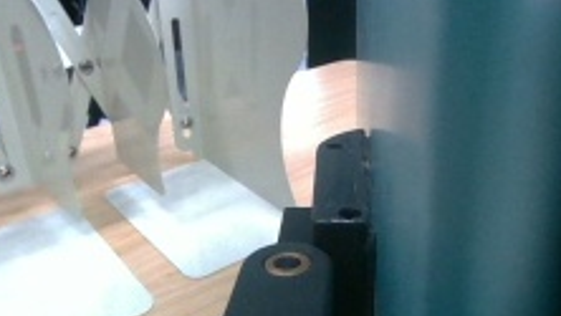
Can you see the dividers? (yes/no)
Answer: yes
